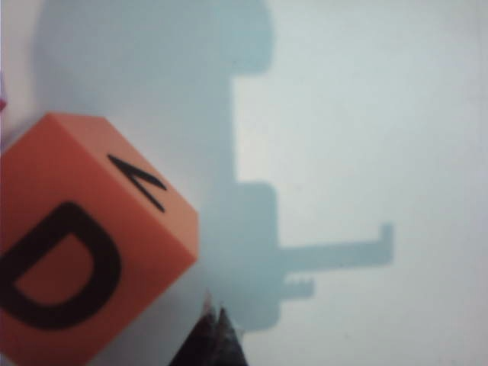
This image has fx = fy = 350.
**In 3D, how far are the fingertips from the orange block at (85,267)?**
3.7 cm

